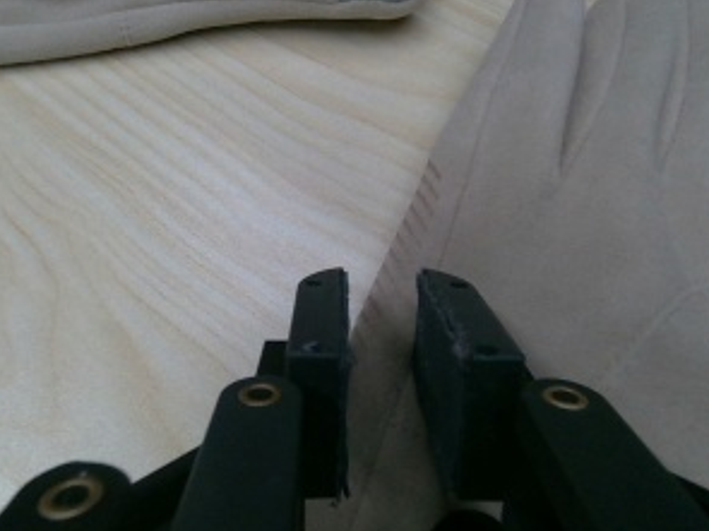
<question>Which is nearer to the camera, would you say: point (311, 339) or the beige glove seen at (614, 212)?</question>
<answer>point (311, 339)</answer>
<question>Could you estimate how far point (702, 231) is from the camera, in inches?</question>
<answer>5 inches</answer>
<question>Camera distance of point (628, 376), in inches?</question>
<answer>4 inches</answer>
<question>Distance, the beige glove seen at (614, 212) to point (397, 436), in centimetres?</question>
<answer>7 centimetres</answer>
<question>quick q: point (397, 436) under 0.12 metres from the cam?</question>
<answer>yep</answer>
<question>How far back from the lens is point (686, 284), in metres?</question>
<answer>0.10 metres</answer>
